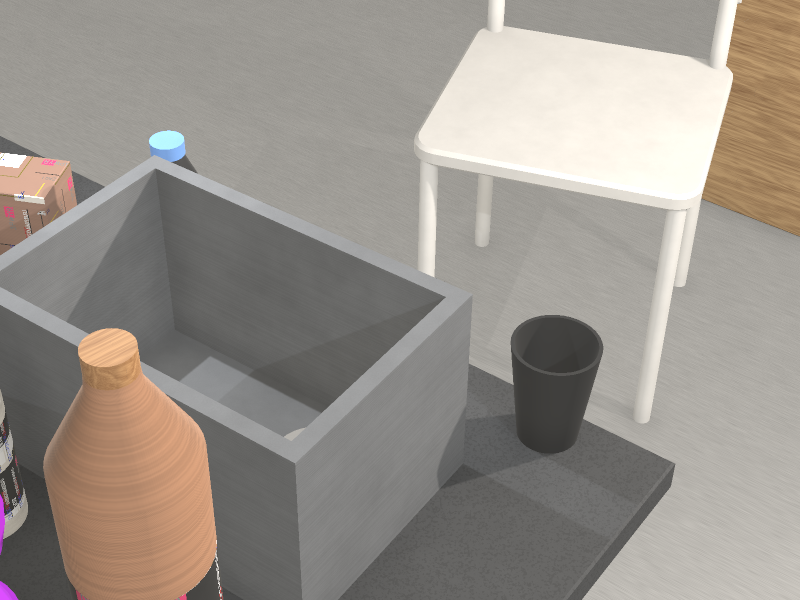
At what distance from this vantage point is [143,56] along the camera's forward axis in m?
3.19

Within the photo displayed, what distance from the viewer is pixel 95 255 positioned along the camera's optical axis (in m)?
1.05

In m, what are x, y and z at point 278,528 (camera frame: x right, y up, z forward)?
(-0.078, -0.147, 0.883)

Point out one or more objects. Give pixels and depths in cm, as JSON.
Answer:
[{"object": "bottle", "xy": [131, 485], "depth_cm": 71.2}]

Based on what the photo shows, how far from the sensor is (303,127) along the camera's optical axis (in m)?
2.96

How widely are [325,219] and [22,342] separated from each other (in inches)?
69.32

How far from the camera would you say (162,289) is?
114.3 cm

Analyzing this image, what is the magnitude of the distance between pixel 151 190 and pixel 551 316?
32.9 centimetres

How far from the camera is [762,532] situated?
2089mm

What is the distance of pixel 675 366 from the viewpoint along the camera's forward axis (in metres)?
2.38

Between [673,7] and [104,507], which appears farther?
[673,7]

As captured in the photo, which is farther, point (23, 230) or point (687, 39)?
point (687, 39)

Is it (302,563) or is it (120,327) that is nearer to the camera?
(302,563)

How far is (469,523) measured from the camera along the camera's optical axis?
1.02 metres

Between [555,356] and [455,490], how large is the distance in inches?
5.26

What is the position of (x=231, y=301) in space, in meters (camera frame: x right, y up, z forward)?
(-0.136, -0.001, 1.109)

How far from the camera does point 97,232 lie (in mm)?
1045

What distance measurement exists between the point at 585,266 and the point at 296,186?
617 millimetres
